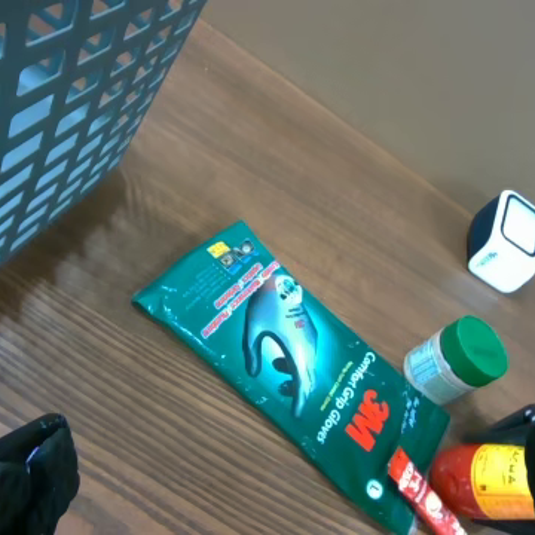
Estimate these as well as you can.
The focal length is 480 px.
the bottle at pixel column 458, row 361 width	2.3 inches
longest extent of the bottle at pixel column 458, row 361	3.7 inches
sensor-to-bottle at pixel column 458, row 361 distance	17.5 inches
